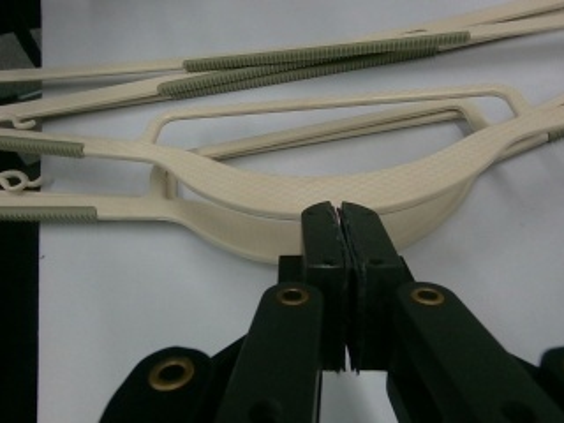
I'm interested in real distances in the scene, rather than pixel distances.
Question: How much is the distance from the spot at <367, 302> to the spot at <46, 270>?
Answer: That's roughly 6.0 in.

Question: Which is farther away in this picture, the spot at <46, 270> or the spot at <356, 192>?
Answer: the spot at <46, 270>

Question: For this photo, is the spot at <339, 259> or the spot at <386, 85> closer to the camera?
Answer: It's the spot at <339, 259>.

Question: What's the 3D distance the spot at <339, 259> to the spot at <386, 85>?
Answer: ~6.0 in

